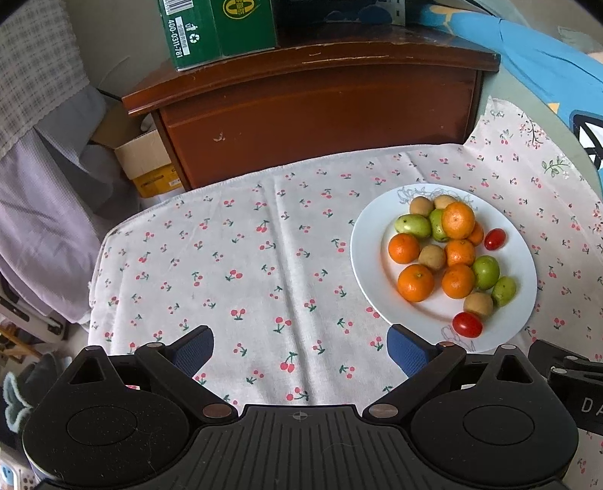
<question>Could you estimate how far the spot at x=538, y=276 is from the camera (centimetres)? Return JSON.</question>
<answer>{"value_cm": 23.3}</answer>
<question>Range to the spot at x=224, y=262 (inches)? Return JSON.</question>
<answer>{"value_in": 11.6}</answer>
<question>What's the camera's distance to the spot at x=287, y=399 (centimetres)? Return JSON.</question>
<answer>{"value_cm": 20.0}</answer>
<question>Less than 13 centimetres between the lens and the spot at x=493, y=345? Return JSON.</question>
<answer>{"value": false}</answer>
